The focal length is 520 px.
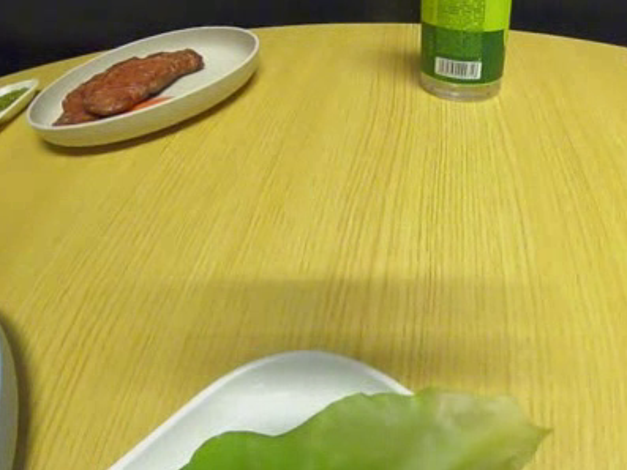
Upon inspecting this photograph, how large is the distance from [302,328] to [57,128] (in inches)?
10.68

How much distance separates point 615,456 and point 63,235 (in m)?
0.307

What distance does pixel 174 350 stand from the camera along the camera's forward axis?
0.678 ft

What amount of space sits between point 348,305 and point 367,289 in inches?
0.51

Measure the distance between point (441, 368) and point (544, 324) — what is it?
5.1 cm

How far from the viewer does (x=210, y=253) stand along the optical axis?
25.4cm

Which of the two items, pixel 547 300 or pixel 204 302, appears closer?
pixel 547 300

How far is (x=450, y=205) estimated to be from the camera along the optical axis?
26.2 centimetres

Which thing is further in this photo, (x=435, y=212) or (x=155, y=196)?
(x=155, y=196)

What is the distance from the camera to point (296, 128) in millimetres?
342

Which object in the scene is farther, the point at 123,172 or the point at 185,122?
the point at 185,122

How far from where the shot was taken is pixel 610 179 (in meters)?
0.270

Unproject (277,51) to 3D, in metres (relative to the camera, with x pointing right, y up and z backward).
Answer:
(-0.039, 0.204, -0.470)

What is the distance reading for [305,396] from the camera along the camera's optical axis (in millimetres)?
177

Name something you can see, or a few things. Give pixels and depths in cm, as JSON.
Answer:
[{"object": "white tray", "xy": [234, 415], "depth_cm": 17.2}]

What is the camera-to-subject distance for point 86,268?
258mm

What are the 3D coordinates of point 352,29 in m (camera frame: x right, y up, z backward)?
(0.033, 0.248, -0.500)

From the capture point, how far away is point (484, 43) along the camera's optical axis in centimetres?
31.2
